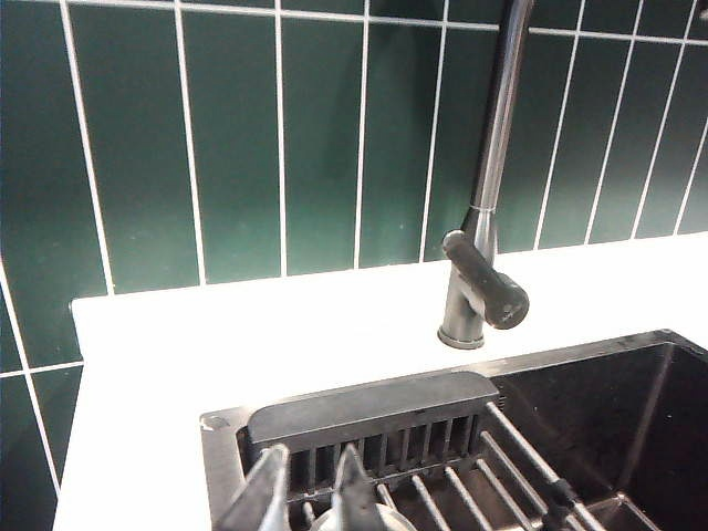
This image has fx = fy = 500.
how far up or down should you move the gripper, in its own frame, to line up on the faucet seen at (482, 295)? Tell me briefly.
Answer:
The gripper should go 14.9 centimeters down.
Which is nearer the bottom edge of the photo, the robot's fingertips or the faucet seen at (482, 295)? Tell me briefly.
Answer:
The robot's fingertips are closer to the bottom edge than the faucet seen at (482, 295).
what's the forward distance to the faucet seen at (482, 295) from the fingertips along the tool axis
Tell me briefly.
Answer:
The faucet seen at (482, 295): 29.7 centimeters.
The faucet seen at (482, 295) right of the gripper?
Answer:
yes
